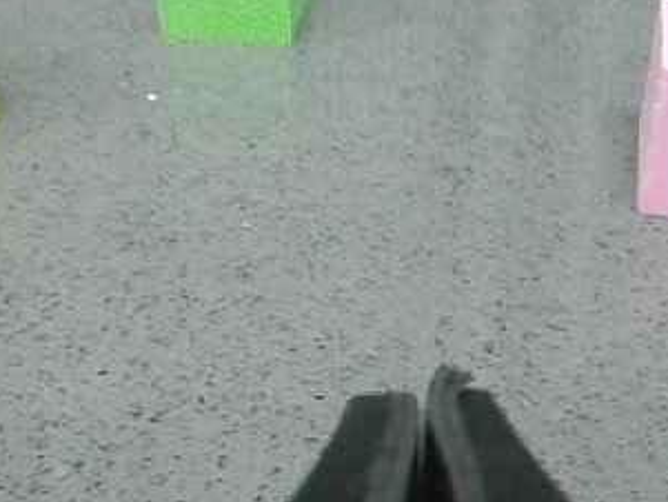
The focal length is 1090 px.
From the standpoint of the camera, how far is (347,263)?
1.216 ft

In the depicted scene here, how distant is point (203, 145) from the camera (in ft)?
1.42

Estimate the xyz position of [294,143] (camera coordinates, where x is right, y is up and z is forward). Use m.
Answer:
(-0.016, 0.043, 0.434)

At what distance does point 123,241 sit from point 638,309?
0.18 metres

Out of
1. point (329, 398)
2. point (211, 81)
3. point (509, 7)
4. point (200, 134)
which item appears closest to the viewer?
point (329, 398)

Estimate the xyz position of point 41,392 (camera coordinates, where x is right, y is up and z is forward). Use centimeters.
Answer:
(-8.4, -4.1, 32.6)

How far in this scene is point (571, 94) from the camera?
1.519ft

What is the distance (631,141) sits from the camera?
430 mm

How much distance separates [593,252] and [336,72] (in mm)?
163

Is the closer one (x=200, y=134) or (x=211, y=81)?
(x=200, y=134)

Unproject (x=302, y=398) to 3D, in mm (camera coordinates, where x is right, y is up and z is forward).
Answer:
(-9, -43, 319)

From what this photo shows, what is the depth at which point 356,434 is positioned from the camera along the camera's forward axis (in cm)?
10.9

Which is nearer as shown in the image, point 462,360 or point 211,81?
point 462,360

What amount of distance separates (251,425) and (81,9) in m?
0.30

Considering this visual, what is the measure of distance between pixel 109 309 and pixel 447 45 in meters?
0.22

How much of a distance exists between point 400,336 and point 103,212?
0.13 meters

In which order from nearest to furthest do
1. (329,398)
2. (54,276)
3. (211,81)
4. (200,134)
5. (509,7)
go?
(329,398)
(54,276)
(200,134)
(211,81)
(509,7)

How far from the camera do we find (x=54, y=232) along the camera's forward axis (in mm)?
389

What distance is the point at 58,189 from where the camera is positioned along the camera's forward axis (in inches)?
16.19

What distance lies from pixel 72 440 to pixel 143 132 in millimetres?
168

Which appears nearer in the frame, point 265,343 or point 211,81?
point 265,343

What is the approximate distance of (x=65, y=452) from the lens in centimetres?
30.6

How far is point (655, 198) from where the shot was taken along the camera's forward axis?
1.261 feet
